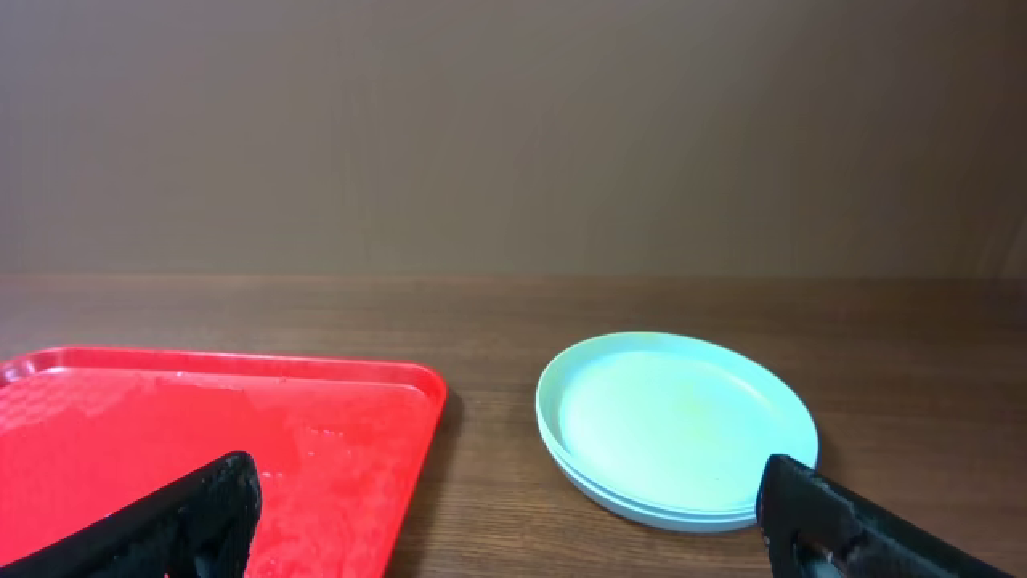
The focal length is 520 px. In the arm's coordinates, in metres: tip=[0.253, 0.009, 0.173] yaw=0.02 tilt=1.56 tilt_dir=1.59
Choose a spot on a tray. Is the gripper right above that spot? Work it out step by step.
Tray: at (119, 416)
Where the gripper would land: below the image
Gap right in the image: about -0.307 m
Gap up in the image: about 0.246 m
Image right, in the arm's axes = (cos(yaw), sin(yaw)) = (cos(0.02), sin(0.02)) = (1.000, 0.020)
Image up, in the arm's axes = (-sin(yaw), cos(yaw)) = (-0.020, 1.000)
Move = gap right * image right + gap up * image up = -0.307 * (1.000, 0.020) + 0.246 * (-0.020, 1.000) = (-0.312, 0.240) m
New position = tip + move = (0.253, 0.009) + (-0.312, 0.240) = (-0.059, 0.249) m
Length of the move = sqrt((-0.312)^2 + 0.240^2) = 0.394 m
Lined up (within 0.02 m)? 0.394 >= 0.02, so no
